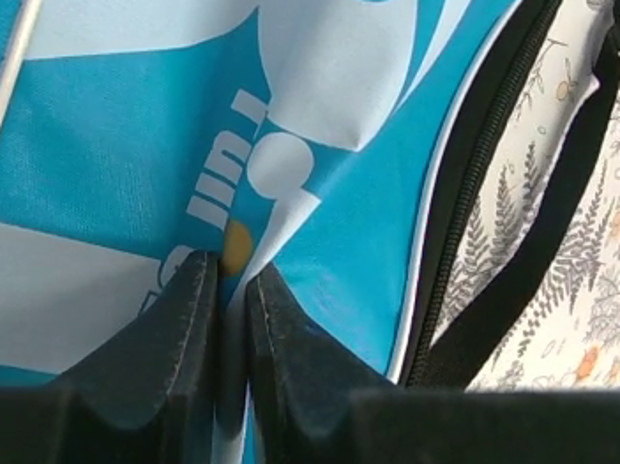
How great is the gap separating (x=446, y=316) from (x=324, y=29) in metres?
0.160

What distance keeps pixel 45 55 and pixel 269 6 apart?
4.7 centimetres

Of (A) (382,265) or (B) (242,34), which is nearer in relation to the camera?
(B) (242,34)

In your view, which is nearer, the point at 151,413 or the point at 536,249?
the point at 151,413

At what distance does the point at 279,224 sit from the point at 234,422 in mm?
39

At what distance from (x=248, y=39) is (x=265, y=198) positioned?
34 millimetres

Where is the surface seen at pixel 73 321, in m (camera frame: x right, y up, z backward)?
(-0.050, -0.019, -0.143)

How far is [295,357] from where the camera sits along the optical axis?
0.093m

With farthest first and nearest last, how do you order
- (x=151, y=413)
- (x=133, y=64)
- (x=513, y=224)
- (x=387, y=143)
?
(x=513, y=224) > (x=387, y=143) > (x=133, y=64) > (x=151, y=413)

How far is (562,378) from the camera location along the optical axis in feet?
1.232

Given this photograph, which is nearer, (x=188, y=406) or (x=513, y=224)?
(x=188, y=406)

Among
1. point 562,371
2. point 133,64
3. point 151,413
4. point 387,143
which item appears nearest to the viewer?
point 151,413

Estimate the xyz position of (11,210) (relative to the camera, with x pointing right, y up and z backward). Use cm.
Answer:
(-5.8, 0.4, -12.9)

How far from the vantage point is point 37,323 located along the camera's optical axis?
5.47 inches

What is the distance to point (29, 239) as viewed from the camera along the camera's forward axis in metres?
0.133

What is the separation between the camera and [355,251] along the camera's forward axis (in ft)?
0.620

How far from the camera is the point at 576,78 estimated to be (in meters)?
0.292

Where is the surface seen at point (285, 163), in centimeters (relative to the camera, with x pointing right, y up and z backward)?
(-0.5, 1.4, -14.0)

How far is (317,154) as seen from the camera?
0.141 meters

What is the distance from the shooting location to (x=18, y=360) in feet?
0.456

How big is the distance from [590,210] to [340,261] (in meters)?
0.199

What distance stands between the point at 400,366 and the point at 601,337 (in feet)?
0.752

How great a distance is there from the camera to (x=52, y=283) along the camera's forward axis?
0.138 metres
